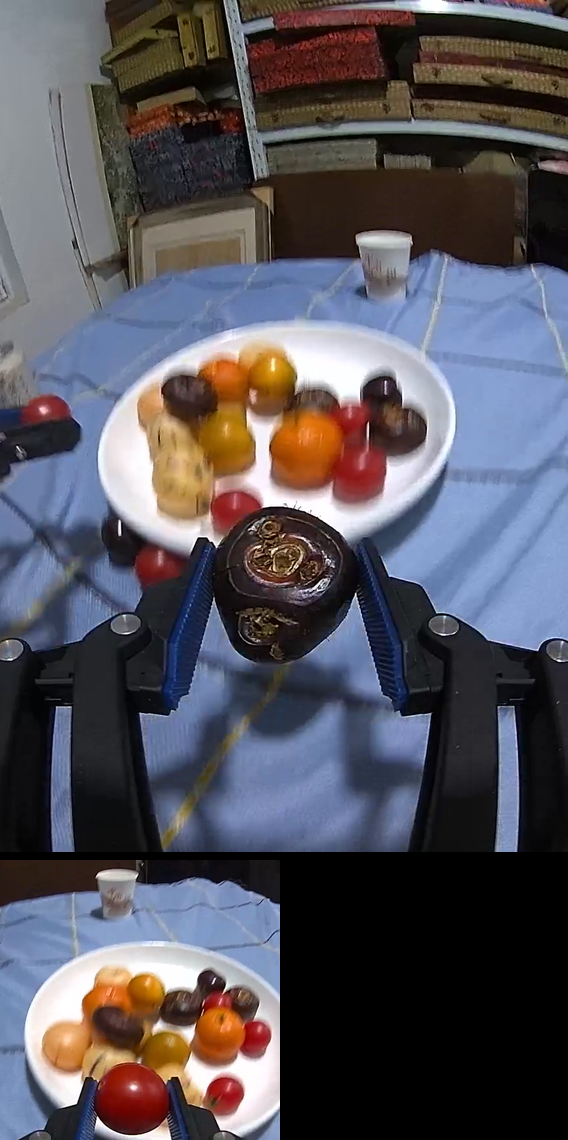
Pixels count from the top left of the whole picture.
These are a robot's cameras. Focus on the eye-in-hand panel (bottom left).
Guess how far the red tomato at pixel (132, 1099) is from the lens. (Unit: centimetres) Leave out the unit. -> 10.2
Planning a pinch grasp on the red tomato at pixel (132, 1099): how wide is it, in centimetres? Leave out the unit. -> 2.9
